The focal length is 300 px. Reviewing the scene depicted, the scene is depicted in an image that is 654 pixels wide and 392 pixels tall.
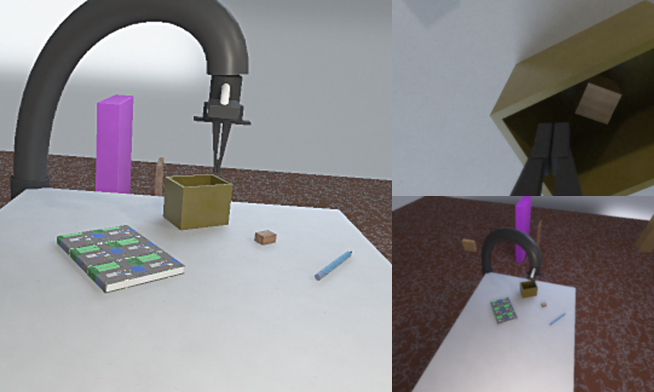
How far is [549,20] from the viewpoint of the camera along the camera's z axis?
222 mm

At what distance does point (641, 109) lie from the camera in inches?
9.11

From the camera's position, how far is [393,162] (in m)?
0.30

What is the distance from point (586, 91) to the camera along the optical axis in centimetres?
21.0

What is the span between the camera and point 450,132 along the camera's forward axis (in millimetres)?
275

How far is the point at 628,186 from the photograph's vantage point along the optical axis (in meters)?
0.17

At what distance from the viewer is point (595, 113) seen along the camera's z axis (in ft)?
0.71
